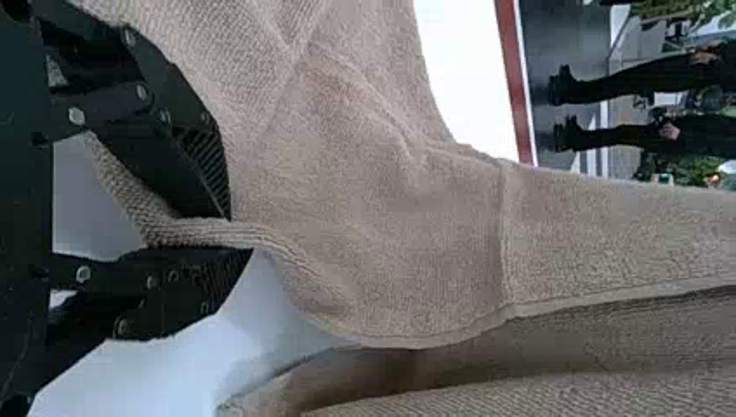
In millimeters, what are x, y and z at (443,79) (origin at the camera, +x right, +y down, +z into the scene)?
(66, -113, 331)

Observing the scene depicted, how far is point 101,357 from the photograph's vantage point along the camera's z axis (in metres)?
0.15

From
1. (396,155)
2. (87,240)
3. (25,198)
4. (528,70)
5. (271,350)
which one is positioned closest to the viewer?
(25,198)

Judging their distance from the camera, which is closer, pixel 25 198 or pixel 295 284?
pixel 25 198

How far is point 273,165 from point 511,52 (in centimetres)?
270.0

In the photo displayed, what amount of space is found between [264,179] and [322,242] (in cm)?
4.8

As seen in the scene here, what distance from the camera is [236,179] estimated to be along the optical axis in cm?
19.3

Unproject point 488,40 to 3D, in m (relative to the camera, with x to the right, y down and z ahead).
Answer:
(0.127, -0.175, 0.395)

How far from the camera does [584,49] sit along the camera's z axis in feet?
13.00

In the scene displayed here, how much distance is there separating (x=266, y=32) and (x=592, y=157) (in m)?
5.33

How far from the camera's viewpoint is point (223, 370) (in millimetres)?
191

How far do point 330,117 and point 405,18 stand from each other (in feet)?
0.34

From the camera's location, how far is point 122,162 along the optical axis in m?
0.15

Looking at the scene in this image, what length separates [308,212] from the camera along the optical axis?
22.0cm

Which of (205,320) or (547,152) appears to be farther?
(547,152)

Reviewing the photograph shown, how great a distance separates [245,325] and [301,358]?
5.0 cm

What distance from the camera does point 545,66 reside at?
309.7 centimetres

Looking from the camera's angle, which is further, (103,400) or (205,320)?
(205,320)

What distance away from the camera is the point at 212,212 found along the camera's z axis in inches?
6.62

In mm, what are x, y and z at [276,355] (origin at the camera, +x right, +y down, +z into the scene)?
(-53, 86, 216)

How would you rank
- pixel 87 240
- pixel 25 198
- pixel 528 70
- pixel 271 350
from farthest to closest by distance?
pixel 528 70 > pixel 271 350 > pixel 87 240 > pixel 25 198

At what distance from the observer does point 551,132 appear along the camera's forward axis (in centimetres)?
333.9

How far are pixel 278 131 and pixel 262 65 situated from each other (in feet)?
0.12
